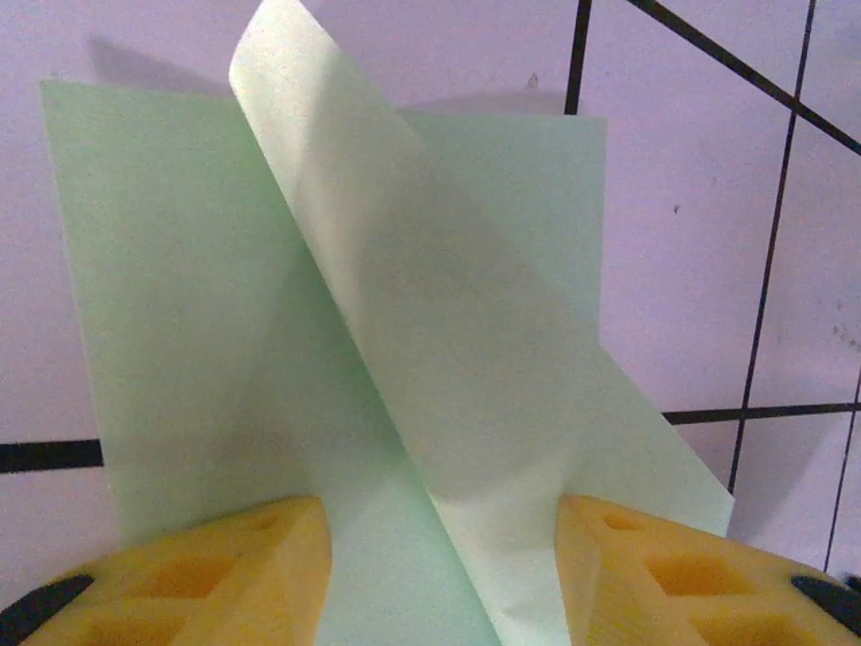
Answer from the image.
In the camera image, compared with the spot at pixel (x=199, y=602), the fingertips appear higher.
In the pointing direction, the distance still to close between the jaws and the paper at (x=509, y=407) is 1.0 centimetres.
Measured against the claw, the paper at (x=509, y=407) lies right.
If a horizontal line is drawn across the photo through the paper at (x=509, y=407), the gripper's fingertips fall below it.
